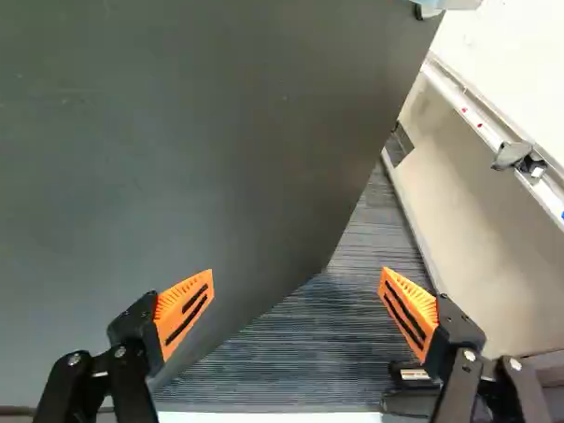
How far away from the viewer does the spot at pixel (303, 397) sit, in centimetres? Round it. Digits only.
77

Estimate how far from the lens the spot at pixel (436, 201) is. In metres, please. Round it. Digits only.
1.16

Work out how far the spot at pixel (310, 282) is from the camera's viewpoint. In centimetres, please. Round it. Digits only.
105

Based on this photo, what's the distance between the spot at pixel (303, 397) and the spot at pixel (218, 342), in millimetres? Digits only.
373

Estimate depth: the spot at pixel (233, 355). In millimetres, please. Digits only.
843

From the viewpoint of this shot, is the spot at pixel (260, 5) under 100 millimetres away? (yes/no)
No

